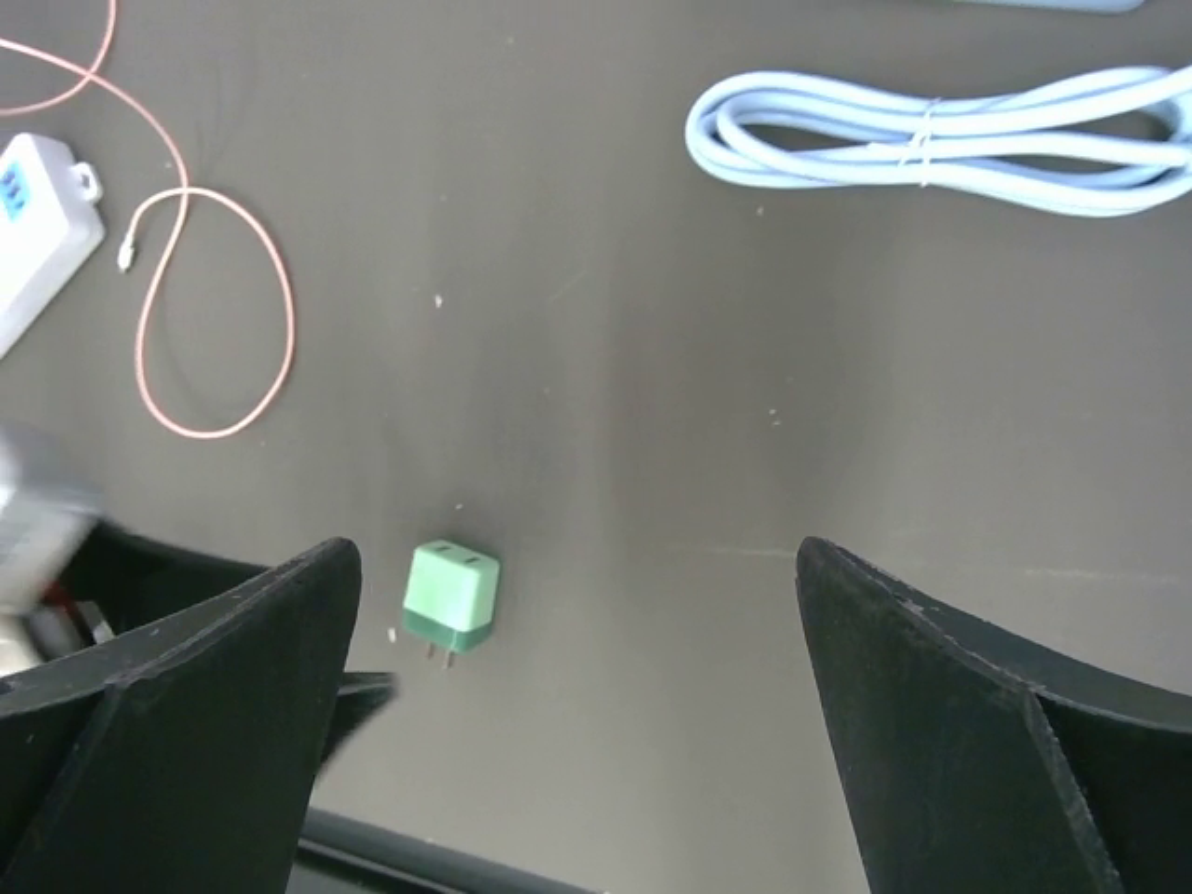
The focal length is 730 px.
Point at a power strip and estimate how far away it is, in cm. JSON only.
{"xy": [51, 228], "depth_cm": 47.1}
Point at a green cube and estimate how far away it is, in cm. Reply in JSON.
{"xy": [449, 604], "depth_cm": 35.7}
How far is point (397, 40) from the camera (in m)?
0.376
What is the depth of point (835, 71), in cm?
28.8
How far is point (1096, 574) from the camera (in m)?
0.265
